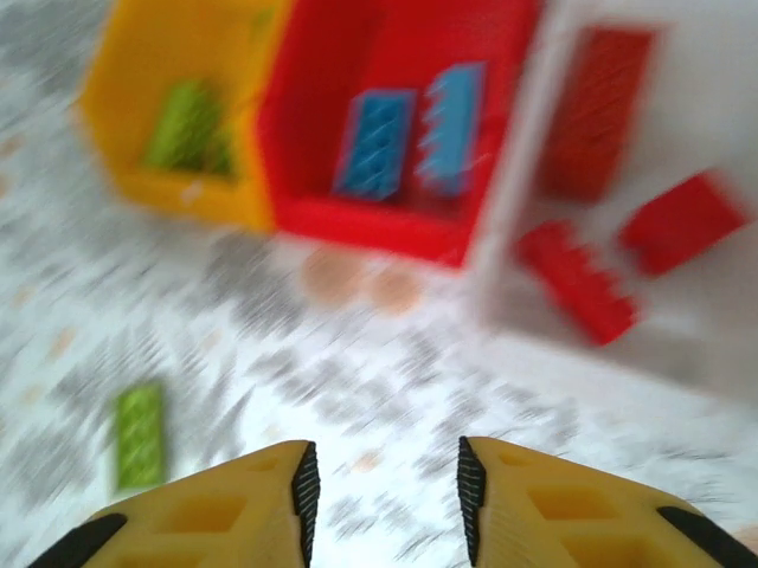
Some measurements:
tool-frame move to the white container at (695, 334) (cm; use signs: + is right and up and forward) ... 16, -5, 13
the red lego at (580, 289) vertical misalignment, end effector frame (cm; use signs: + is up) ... -2
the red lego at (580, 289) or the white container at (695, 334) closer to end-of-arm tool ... red lego
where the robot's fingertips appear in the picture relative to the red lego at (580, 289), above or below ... below
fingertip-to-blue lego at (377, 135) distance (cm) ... 21
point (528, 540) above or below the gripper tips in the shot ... below
